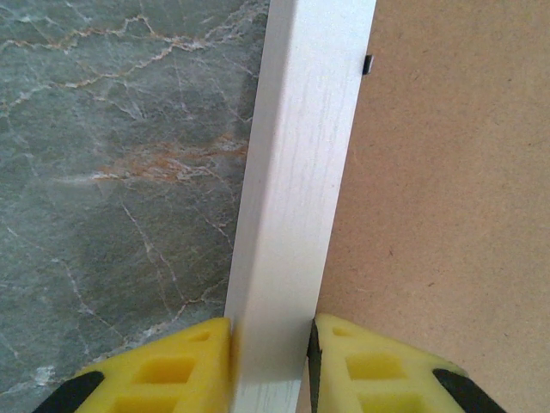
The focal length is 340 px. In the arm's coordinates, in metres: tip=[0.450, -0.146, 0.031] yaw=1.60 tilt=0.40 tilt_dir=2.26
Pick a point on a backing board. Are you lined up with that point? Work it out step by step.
Backing board: at (430, 215)
Where the gripper would land: (275, 332)
Offset right in the image: about 0.063 m
Offset up in the image: about 0.025 m
Image right, in the arm's axes = (cos(yaw), sin(yaw)) = (cos(1.60), sin(1.60)) = (-0.029, 1.000)
Image up, in the arm's axes = (-sin(yaw), cos(yaw)) = (-1.000, -0.029)
Move = offset right * image right + offset up * image up = 0.063 * (-0.029, 1.000) + 0.025 * (-1.000, -0.029) = (-0.027, 0.062) m
New position = tip + move = (0.450, -0.146) + (-0.027, 0.062) = (0.423, -0.084) m
Distance to move = sqrt((-0.027)^2 + 0.062^2) = 0.068 m
Lined up (within 0.02 m)? 0.068 >= 0.02, so no
